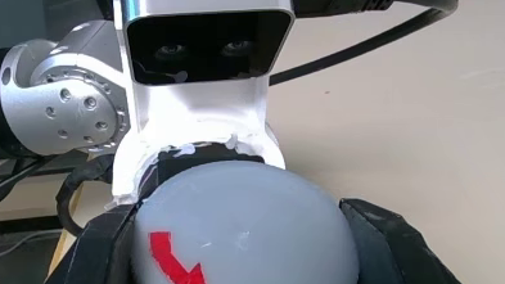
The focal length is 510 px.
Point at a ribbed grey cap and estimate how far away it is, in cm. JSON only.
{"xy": [251, 228], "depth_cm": 11.1}
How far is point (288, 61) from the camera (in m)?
0.588
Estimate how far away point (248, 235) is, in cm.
11.1
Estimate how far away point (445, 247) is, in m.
0.339
